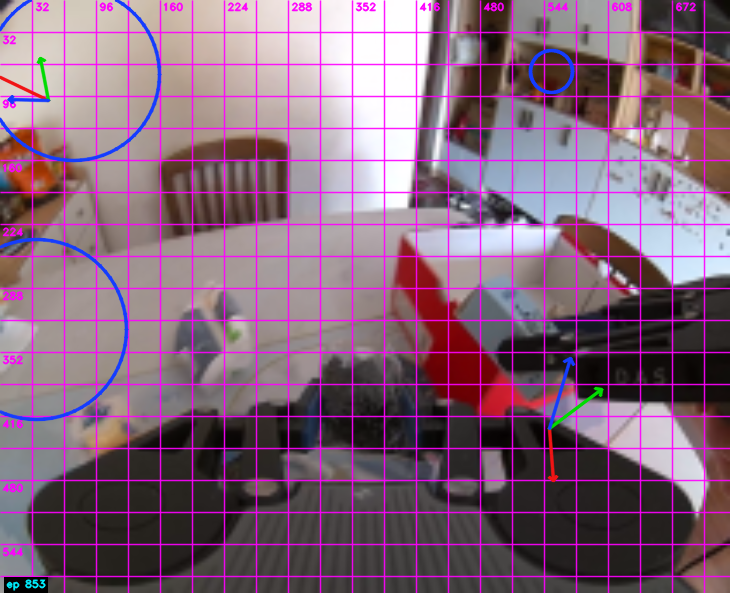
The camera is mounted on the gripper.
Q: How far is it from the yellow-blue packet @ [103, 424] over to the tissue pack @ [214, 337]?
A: 14.6cm
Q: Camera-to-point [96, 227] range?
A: 90.8cm
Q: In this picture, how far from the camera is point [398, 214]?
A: 67.3cm
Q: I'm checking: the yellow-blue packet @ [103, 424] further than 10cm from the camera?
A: yes
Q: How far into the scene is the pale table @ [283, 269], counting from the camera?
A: 50.0cm
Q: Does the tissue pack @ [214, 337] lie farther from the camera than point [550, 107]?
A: no
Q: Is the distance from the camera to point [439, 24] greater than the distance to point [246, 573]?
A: yes
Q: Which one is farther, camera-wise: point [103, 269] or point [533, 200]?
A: point [533, 200]
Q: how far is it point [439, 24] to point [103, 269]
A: 319.9cm
